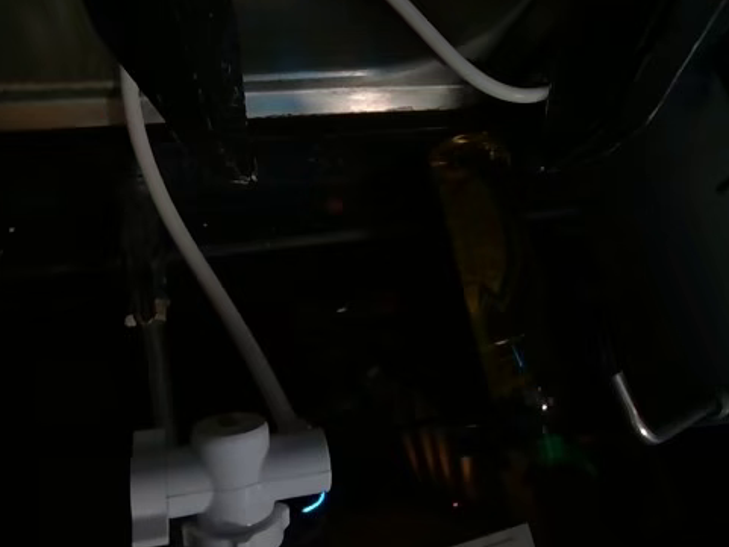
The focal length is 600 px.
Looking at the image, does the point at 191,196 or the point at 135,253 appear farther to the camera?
the point at 191,196

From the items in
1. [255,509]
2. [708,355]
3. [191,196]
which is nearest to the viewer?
[255,509]

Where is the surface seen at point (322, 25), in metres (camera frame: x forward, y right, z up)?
(0.436, -0.032, 0.184)

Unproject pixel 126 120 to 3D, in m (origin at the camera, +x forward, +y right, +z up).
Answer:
(0.392, -0.160, 0.103)

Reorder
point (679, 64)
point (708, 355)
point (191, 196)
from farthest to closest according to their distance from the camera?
point (191, 196), point (708, 355), point (679, 64)

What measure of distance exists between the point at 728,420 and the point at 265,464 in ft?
0.94

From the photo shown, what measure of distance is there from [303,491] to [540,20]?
1.093ft

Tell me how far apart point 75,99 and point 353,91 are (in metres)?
0.20

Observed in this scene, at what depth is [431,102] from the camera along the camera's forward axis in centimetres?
47.2

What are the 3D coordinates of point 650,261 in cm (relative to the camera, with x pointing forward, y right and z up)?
(40.1, 18.9, 0.8)

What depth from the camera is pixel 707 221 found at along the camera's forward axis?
1.265 feet

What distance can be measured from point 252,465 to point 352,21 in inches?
12.94

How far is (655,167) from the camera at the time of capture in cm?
40.0

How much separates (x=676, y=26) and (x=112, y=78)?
392 mm

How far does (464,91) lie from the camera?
471 mm

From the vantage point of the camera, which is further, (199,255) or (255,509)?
(199,255)

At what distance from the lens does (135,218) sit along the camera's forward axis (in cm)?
39.4

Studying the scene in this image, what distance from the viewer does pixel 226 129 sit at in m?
0.09

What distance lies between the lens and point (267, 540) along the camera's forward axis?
0.26 meters

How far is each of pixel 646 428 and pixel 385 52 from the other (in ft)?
1.01

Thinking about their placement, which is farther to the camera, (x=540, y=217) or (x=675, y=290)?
(x=540, y=217)

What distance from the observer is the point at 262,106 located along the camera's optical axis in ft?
1.42

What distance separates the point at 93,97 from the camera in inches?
15.26
